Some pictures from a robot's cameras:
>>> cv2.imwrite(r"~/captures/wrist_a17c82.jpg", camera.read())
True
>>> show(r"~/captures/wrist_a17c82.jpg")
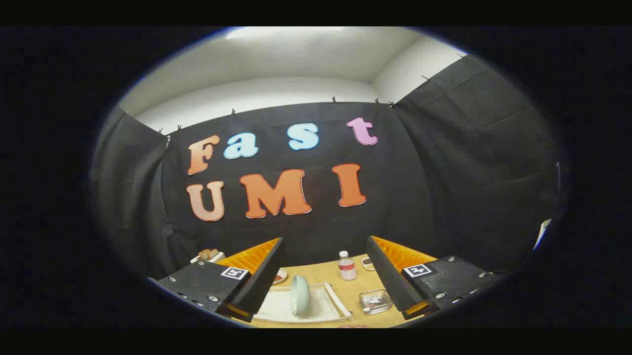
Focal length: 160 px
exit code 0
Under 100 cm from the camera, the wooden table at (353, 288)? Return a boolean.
true
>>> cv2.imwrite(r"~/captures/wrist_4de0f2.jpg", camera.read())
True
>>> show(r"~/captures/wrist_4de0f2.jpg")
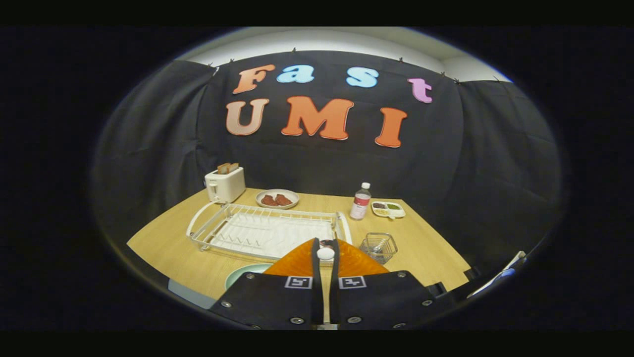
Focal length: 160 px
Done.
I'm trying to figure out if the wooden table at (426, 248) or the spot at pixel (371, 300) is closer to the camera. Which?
the spot at pixel (371, 300)
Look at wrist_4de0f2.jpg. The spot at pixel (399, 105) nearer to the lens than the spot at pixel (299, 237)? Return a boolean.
false
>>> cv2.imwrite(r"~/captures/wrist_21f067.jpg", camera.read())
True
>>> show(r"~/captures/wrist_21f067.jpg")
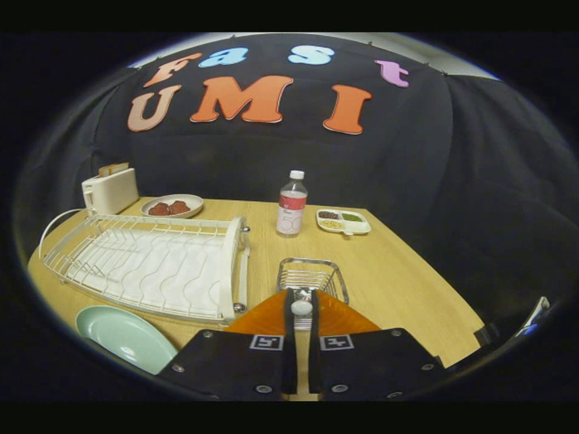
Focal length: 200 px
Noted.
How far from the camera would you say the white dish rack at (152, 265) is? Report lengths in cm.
30.2 cm
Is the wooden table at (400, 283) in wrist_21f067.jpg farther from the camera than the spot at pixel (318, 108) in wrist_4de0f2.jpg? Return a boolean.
false
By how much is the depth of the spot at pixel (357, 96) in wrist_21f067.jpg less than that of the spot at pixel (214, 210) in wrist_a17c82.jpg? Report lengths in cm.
19.8 cm
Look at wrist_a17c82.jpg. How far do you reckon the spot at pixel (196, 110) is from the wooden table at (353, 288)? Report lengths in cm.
198.4 cm
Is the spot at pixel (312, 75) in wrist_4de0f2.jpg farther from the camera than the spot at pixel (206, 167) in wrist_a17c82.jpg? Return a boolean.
false
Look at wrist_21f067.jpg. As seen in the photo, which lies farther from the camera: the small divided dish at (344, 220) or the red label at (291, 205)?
the small divided dish
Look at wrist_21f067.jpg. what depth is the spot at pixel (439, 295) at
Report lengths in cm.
27.8 cm
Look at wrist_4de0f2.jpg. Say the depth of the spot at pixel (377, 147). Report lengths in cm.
83.9 cm
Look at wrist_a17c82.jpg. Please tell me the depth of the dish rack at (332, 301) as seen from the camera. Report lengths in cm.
40.4 cm
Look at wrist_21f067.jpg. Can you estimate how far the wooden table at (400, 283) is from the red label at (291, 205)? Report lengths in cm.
29.5 cm
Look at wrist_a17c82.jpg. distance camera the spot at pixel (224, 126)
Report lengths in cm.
87.8 cm
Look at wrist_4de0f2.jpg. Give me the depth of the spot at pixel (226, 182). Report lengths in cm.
61.2 cm
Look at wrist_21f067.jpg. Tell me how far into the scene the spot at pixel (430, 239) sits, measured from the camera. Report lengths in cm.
74.0 cm
